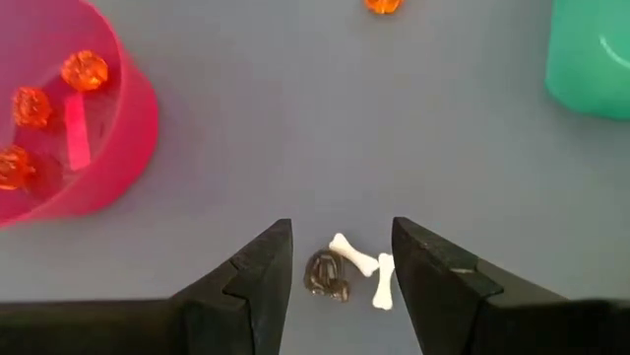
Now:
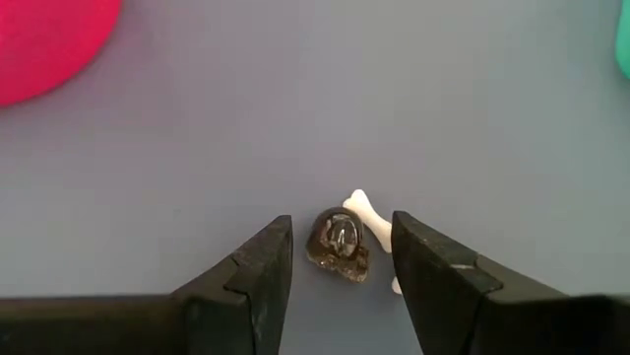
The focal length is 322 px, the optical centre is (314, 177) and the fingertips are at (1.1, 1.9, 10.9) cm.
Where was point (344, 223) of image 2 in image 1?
[329, 261]
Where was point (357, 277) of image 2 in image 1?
[343, 298]
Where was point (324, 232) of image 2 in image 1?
[314, 268]
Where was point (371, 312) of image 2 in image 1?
[358, 323]
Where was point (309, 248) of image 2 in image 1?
[304, 281]
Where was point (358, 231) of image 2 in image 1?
[339, 266]
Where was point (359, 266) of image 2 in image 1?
[343, 291]
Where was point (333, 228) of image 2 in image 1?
[320, 264]
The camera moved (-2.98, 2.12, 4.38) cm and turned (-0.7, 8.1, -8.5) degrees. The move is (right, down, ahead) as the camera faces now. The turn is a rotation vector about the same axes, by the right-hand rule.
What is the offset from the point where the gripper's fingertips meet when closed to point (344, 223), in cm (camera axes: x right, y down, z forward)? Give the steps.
In image 1: (329, 261)
Lens distortion: small
Without the rotation = (329, 261) rotated by (0.7, -8.1, 8.5) degrees = (271, 255)
Shift in x = 271 − 344 = -73 px
Pixels from centre = 271 − 314 = -43 px
Depth = (focal length × move right − pixels from centre × move ahead) / shift = (322 × (-2.98) − (-43) × 4.38) / (-73) = (-959.56 − (-188.34)) / (-73) = -771.22 / (-73) = 10.6 cm
Right of the camera = (x − centre x) × depth / focal length = (344 − 314) × 10.6 / 322 = 1.0 cm
Down from the camera = (y − centre y) × depth / focal length = (223 − 177) × 10.6 / 322 = 1.5 cm
Offset = (right, down, depth) − fingertips = (1.0, 1.5, 10.6) − (1.1, 1.9, 10.9) = (-0.1, -0.4, -0.3) cm
Would closing now pinch that exact spot? yes
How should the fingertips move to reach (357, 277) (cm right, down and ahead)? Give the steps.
In image 1: (343, 298)
Lens distortion: small
Without the rotation = (343, 298) rotated by (0.7, -8.1, 8.5) degrees = (280, 293)
Shift in x = 280 − 357 = -77 px
Pixels from centre = 280 − 314 = -34 px
Depth = (focal length × move right − pixels from centre × move ahead) / shift = (322 × (-2.98) − (-34) × 4.38) / (-77) = (-959.56 − (-148.92)) / (-77) = -810.64 / (-77) = 10.5 cm
Right of the camera = (x − centre x) × depth / focal length = (357 − 314) × 10.5 / 322 = 1.4 cm
Down from the camera = (y − centre y) × depth / focal length = (277 − 177) × 10.5 / 322 = 3.3 cm
Offset = (right, down, depth) − fingertips = (1.4, 3.3, 10.5) − (1.1, 1.9, 10.9) = (0.3, 1.4, -0.4) cm
Would closing now pinch that exact spot? maybe
